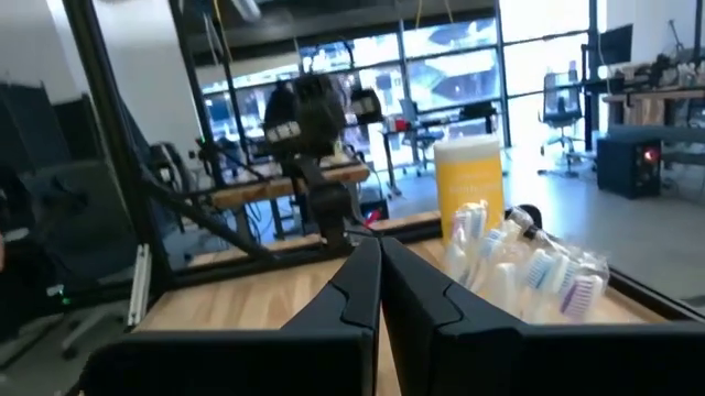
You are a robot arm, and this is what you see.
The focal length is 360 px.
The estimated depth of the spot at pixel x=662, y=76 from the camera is 295.6 centimetres.
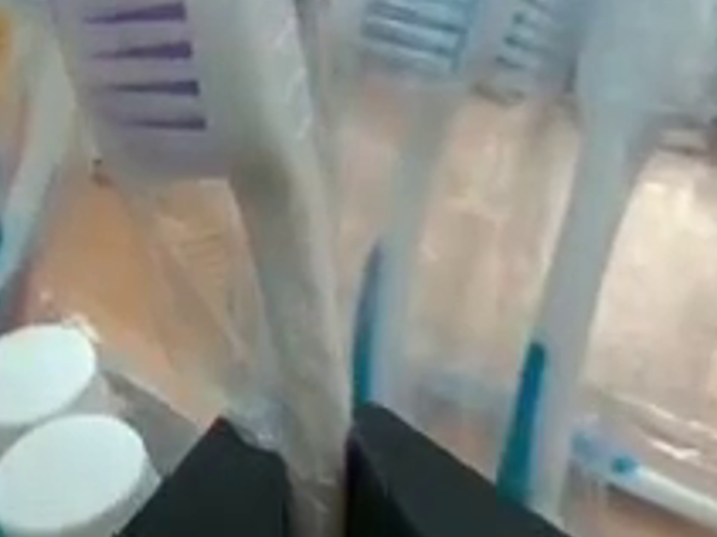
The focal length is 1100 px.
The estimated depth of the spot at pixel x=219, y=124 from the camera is 9.5 centimetres.
